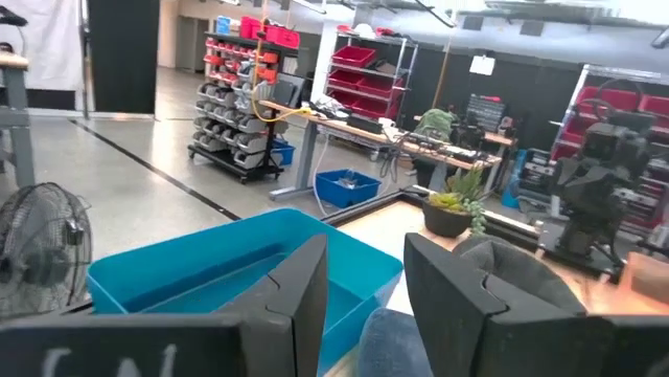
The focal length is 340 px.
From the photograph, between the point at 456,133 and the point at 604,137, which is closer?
the point at 604,137

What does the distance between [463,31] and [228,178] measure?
11.960 feet

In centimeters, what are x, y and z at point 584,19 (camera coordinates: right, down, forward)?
(301.3, -209.7, 407.4)

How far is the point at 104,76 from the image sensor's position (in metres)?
4.109

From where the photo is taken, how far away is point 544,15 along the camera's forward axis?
4.207 m

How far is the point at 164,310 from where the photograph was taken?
0.323 m

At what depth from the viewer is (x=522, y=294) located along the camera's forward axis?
0.065m

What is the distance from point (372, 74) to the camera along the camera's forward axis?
4.535 meters

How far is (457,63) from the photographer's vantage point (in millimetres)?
4265

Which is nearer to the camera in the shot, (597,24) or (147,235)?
(147,235)

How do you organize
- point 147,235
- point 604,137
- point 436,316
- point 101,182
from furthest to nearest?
point 101,182 > point 147,235 > point 604,137 > point 436,316

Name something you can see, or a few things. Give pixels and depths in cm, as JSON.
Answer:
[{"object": "blue bin", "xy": [231, 274], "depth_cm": 39.7}]

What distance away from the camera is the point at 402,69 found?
14.758 feet

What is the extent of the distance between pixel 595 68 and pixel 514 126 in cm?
103.0

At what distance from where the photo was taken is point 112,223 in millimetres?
2073

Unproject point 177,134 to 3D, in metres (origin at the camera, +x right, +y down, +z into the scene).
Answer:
(-2.046, -0.731, 4.303)

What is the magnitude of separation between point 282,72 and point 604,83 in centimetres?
346.7

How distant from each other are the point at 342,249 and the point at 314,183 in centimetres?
293.3
